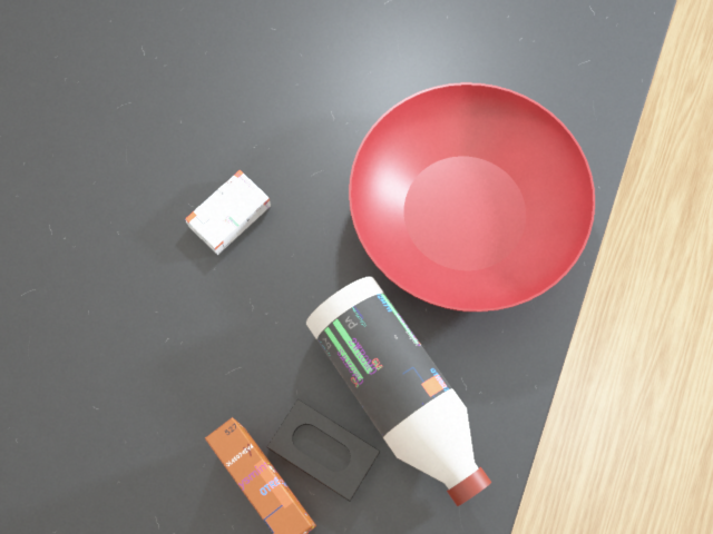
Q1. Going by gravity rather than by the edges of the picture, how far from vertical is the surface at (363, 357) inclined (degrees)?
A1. 65°

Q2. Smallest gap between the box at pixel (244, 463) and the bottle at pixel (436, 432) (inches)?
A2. 3 in

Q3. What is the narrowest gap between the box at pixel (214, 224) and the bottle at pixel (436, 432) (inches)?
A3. 4 in

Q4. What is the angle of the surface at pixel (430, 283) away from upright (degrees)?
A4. 52°

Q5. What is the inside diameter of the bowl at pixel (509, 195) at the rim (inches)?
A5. 7 in

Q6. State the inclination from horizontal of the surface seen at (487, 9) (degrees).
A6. 0°

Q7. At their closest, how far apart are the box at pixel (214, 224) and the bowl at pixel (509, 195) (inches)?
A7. 3 in

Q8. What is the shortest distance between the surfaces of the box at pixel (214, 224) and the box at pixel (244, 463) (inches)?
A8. 6 in

